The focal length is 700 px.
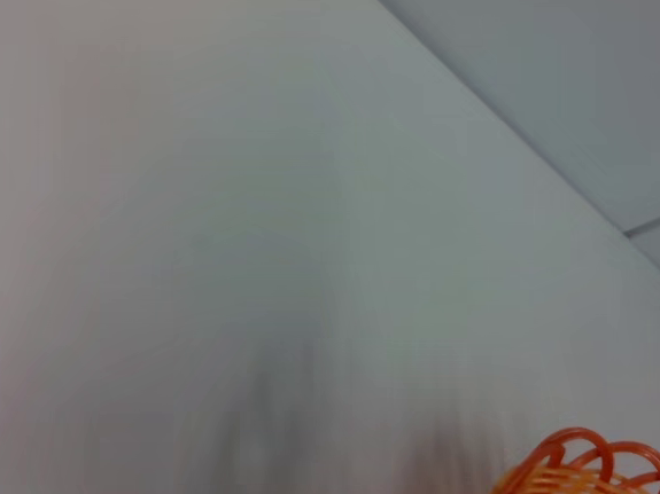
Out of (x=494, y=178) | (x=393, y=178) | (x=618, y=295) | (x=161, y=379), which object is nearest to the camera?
(x=161, y=379)

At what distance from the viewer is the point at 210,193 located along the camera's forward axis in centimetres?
24.9

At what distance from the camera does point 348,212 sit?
1.027 ft

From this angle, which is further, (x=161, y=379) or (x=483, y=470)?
(x=483, y=470)

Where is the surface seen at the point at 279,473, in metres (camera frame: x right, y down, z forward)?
(-0.016, 0.072, 0.220)

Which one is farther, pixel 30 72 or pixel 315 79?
pixel 315 79

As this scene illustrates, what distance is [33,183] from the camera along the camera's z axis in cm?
19.5

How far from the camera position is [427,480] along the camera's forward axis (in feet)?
0.907

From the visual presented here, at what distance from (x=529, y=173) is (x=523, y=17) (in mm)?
121

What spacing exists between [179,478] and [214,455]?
1.4 cm

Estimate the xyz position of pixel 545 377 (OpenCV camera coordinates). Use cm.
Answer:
(12.2, 7.4, 40.0)

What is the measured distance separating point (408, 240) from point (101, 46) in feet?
0.558

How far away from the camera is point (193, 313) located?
0.220 meters

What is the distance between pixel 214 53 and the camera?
0.284 meters

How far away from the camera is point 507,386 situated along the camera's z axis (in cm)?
36.2

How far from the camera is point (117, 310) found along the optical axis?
20.0 cm

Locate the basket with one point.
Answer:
(587, 485)

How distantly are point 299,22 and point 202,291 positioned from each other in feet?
0.579
